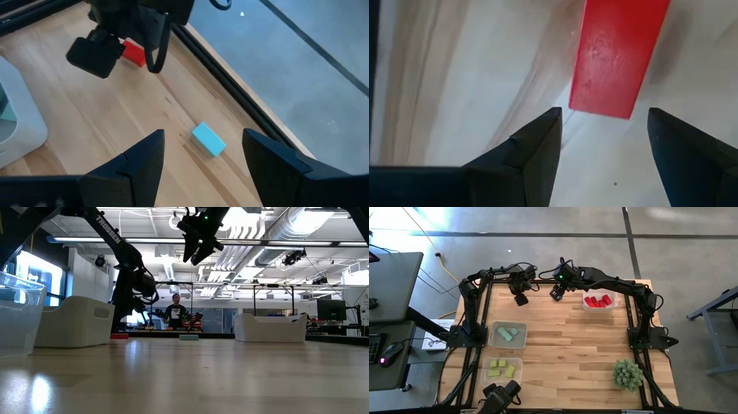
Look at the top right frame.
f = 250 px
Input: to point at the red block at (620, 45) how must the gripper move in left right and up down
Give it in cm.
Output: 0.3 cm to the right; 3.4 cm up
